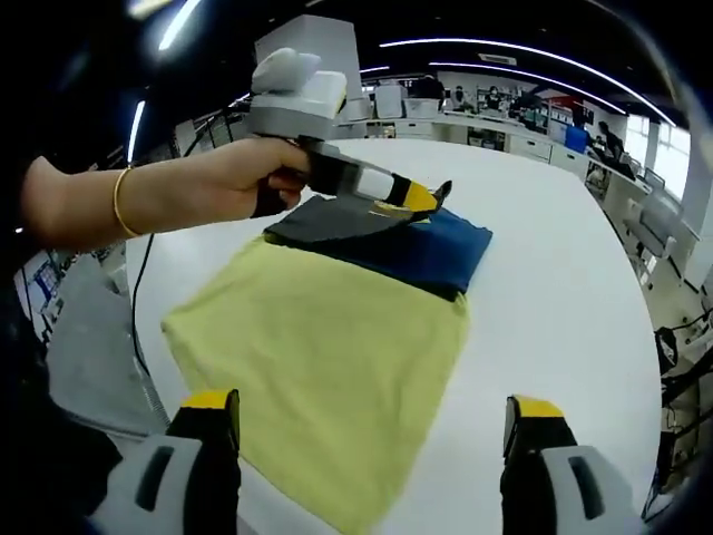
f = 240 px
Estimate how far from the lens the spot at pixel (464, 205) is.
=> roughly 39.3 cm
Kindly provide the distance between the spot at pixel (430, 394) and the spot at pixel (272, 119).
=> roughly 23.3 cm
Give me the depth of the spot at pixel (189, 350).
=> roughly 22.2 cm
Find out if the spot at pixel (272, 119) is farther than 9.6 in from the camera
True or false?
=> false
